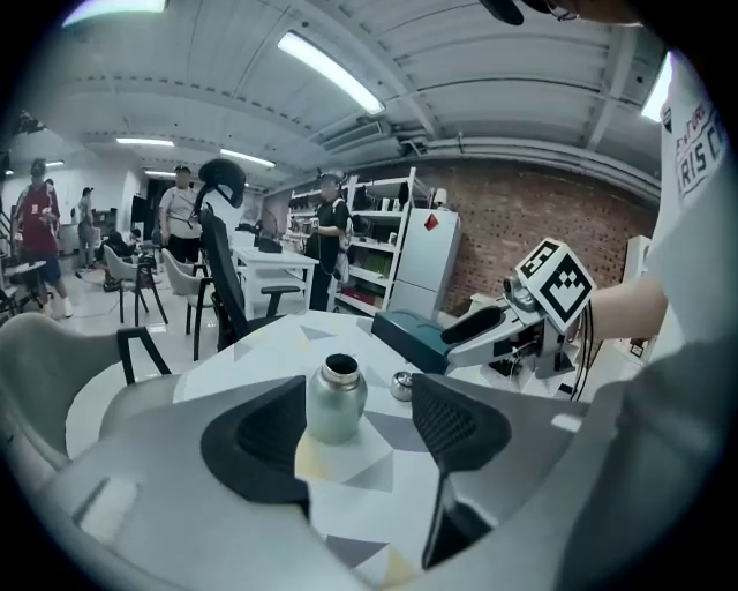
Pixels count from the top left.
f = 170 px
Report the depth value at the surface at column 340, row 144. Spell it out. Eight feet
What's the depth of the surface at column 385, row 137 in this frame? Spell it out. Seven feet
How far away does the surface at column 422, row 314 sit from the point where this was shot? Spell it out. Six feet
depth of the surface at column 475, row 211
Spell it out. Six feet
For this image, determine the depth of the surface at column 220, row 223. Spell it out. Two feet
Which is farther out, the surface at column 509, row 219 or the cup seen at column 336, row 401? The surface at column 509, row 219
